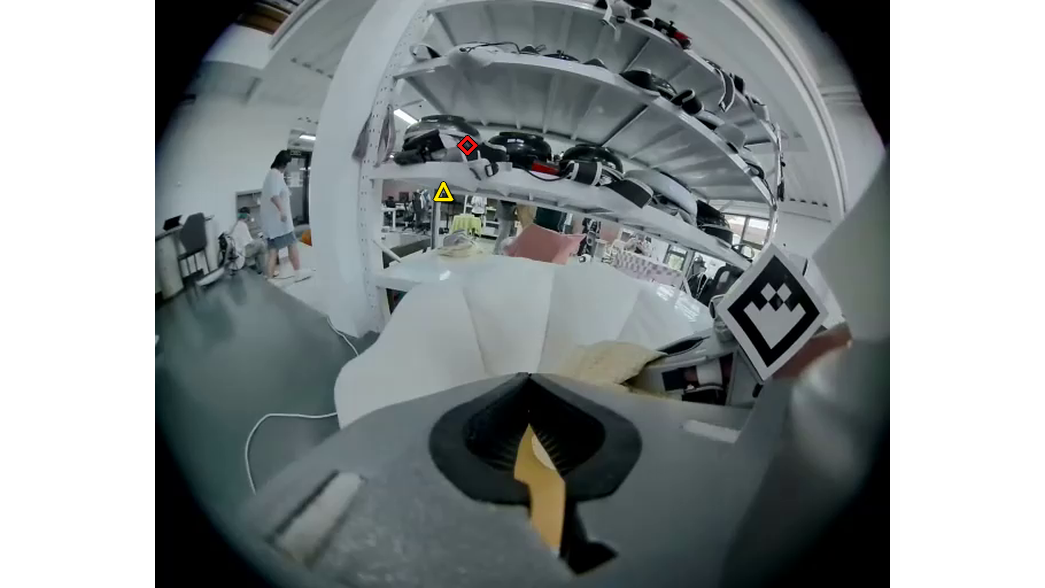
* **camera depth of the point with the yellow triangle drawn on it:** 95.6 centimeters
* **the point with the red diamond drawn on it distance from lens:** 49.6 centimeters
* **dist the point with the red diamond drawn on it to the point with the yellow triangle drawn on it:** 56.5 centimeters
